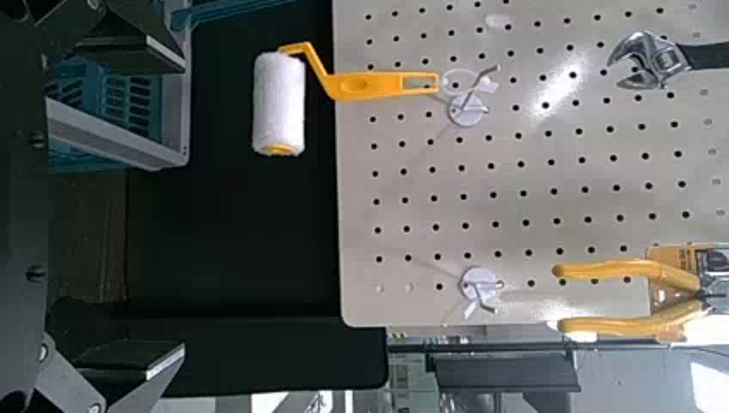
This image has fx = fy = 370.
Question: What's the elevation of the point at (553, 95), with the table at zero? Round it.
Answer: 4 cm

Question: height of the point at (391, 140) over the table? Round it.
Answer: 3 cm

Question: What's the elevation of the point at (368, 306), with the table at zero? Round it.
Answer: 4 cm

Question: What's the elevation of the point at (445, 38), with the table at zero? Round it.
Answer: 3 cm

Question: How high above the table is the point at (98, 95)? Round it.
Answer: 12 cm

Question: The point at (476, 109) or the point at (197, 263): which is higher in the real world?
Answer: the point at (476, 109)

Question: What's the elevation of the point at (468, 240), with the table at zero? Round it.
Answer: 4 cm

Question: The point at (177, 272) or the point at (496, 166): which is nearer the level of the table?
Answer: the point at (177, 272)

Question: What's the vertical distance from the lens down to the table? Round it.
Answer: 41 cm

